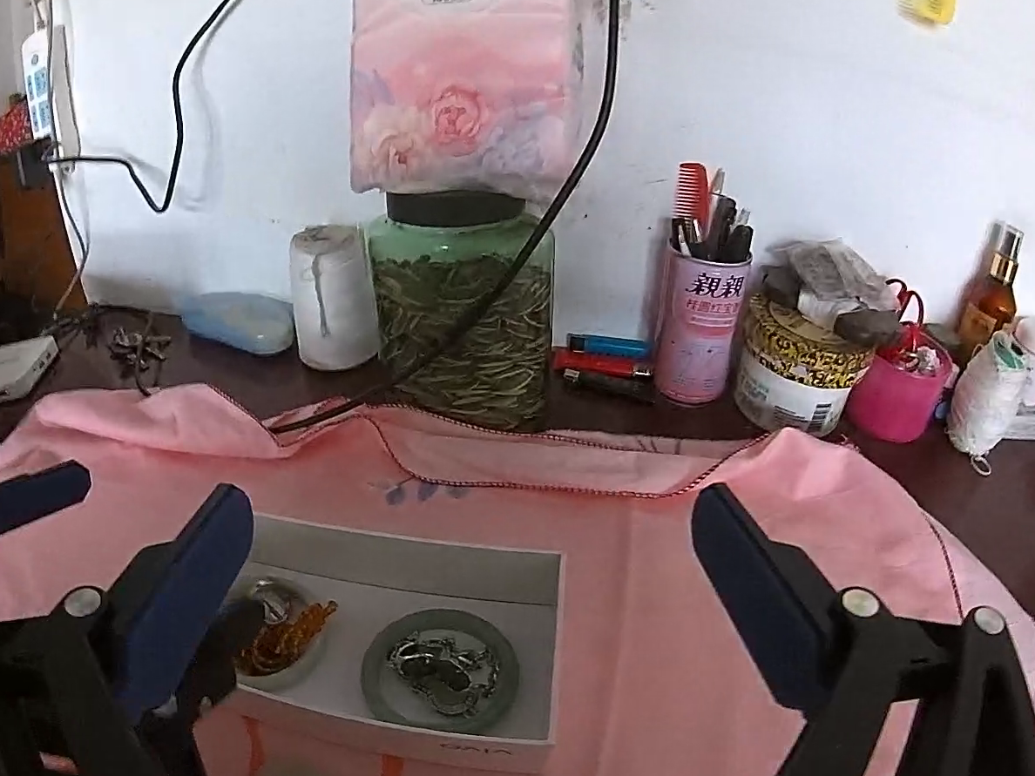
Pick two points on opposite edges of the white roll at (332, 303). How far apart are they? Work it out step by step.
Physical span ≈ 12.4 cm
Edge pixels: (321, 225), (343, 370)
Span in pixels = √((343 - 321)² + (370 - 225)²) = 147 px
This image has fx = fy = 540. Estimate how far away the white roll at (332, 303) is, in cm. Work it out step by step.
Distance = focal length · physical span / span in pixels = 540 · 12.4 / 147 = 45.6 cm
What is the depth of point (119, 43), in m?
0.42
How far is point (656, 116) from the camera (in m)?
0.35
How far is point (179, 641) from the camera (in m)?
0.07
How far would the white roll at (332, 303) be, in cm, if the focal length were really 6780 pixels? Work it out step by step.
Distance = focal length · physical span / span in pixels = 6780 · 12.4 / 147 = 571.9 cm
